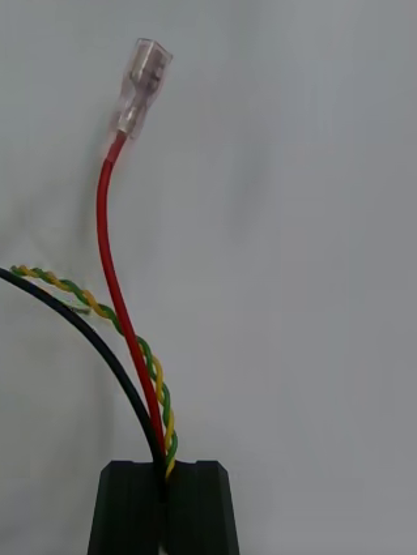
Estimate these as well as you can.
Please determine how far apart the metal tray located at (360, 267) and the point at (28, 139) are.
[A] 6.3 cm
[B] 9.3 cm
B
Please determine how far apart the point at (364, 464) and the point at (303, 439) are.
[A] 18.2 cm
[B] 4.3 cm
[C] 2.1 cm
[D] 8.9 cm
C
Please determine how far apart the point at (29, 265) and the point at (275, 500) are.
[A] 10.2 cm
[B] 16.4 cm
A
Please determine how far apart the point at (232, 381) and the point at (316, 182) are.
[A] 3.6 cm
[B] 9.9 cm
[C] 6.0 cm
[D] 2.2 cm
C
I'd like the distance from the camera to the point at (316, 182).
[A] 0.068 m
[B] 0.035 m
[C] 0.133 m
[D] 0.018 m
C
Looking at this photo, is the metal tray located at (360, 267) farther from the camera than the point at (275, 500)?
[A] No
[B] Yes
A
